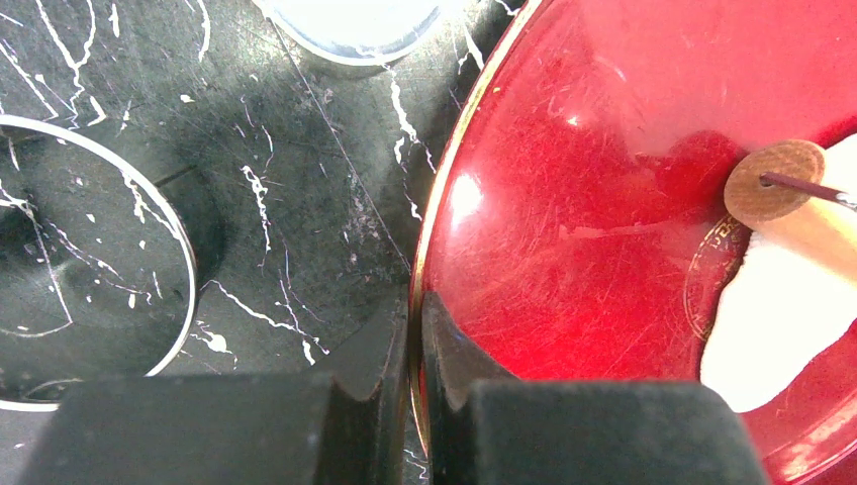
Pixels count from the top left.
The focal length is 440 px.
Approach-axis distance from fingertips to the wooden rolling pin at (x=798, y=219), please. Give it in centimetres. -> 1.2 centimetres
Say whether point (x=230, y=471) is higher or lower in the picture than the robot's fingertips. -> lower
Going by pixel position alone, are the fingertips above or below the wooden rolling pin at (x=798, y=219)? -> below
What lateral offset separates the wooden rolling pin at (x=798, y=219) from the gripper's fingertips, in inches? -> right 4.8 inches
